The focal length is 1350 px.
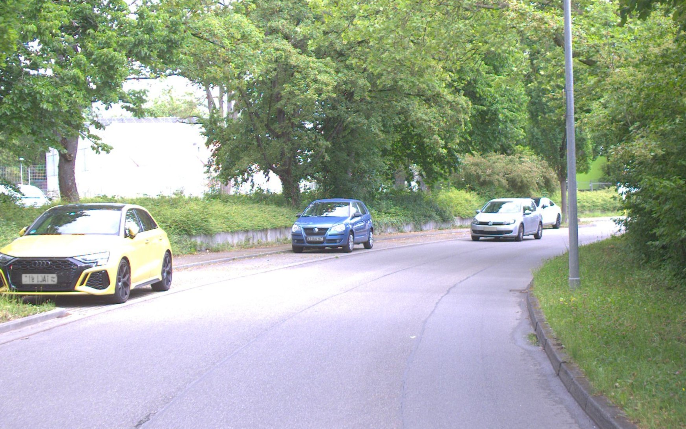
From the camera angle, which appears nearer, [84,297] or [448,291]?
[84,297]

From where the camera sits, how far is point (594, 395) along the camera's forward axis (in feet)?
33.0

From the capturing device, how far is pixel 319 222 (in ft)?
120

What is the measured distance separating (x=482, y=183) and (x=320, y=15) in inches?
953

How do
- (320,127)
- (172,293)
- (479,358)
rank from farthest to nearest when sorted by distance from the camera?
(320,127)
(172,293)
(479,358)

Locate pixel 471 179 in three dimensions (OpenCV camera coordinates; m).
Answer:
(6.28, -1.70, 65.81)

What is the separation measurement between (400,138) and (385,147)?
3.13m

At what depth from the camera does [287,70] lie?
132ft

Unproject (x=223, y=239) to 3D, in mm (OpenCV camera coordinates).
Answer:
(-3176, 648, 35665)

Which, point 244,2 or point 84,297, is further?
point 244,2

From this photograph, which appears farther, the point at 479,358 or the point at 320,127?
the point at 320,127

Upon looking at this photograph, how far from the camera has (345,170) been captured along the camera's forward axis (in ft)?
158

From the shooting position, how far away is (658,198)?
22.4 metres

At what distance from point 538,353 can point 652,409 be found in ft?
16.6

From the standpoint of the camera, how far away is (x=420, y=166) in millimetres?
59588

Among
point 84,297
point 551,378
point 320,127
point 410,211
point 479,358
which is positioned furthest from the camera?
point 410,211

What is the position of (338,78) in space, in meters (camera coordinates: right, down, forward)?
(-0.14, -4.08, 40.69)

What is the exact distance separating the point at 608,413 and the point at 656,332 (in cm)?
367

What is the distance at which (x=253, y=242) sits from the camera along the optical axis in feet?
124

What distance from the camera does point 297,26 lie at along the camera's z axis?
41.8 m

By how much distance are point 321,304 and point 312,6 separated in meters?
24.1

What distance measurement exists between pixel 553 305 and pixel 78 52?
16.1 meters

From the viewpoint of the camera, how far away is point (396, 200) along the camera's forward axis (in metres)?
52.7
